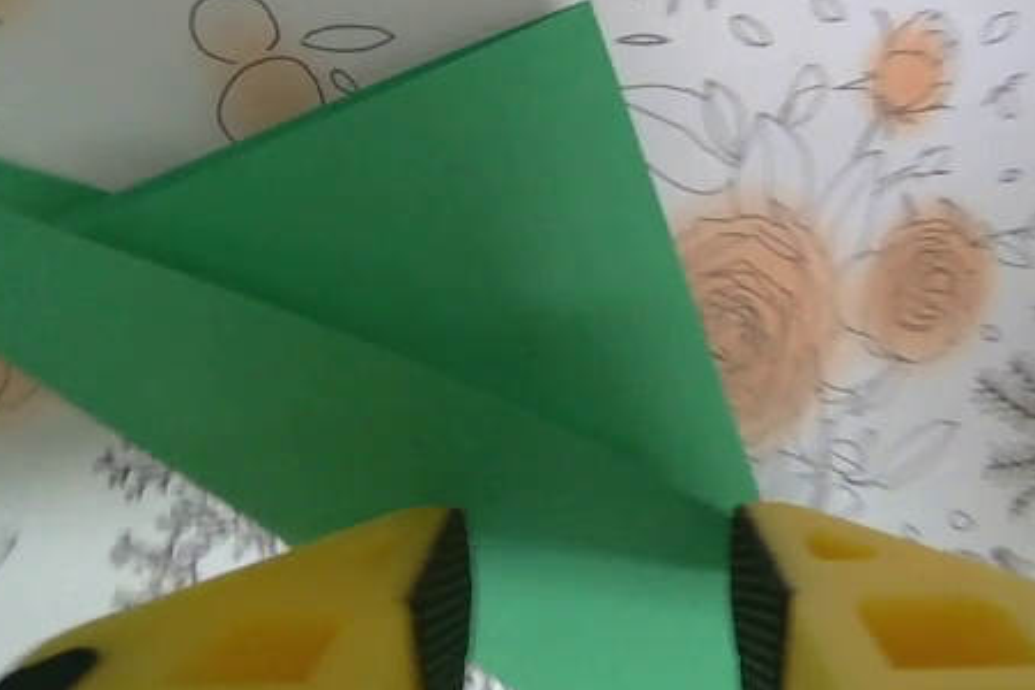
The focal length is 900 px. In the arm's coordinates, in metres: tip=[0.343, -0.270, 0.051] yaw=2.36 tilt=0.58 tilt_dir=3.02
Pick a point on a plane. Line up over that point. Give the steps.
Plane: pixel (392, 284)
Spot straight below the gripper: (477, 435)
Gap right in the picture ≈ -0.013 m
Gap up in the picture ≈ 0.024 m
Picture right, in the arm's axes = (cos(yaw), sin(yaw)) = (cos(2.36), sin(2.36)) = (-0.710, 0.704)
Picture up, in the arm's axes = (-sin(yaw), cos(yaw)) = (-0.704, -0.710)
Move = gap right * picture right + gap up * picture up = -0.013 * (-0.710, 0.704) + 0.024 * (-0.704, -0.710) = (-0.008, -0.026) m
Goal = tip + move = (0.343, -0.270) + (-0.008, -0.026) = (0.335, -0.296) m
Distance to move = sqrt((-0.008)^2 + (-0.026)^2) = 0.027 m
Already lined up (within 0.02 m)? 0.027 >= 0.02, so no
